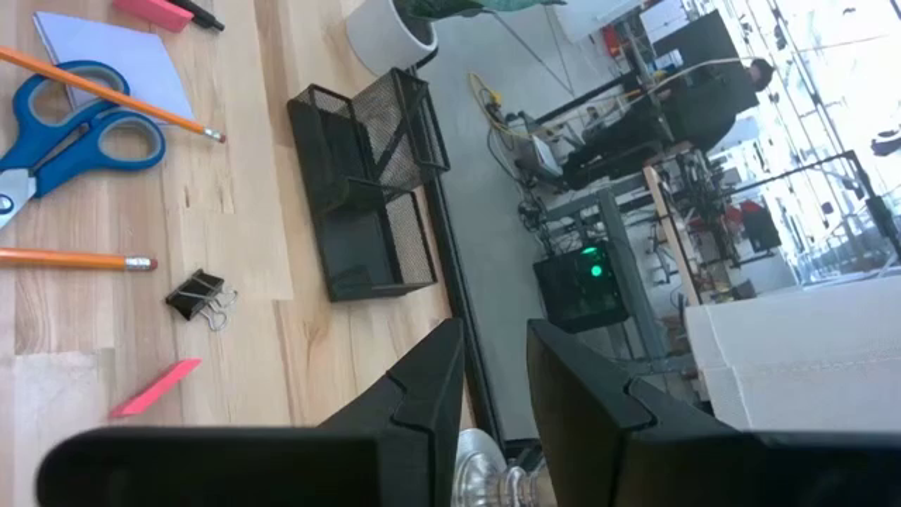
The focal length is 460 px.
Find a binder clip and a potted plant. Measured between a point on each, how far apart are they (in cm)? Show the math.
Binder clip: at (202, 297), depth ≈ 31.0 cm
Potted plant: at (392, 35), depth ≈ 55.1 cm
Gap across the image ≈ 31.1 cm
Depth gap = 55.1 - 31.0 = 24.1 cm
Straight-line distance = √(gap across the image² + depth gap²) = √(31.1² + 24.1²) = 39.3 cm
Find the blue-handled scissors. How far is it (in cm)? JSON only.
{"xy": [30, 180], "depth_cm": 25.3}
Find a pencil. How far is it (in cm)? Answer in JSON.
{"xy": [99, 90], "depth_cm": 28.5}
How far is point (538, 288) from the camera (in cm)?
293.6
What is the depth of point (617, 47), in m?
4.578
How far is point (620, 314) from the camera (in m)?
2.730
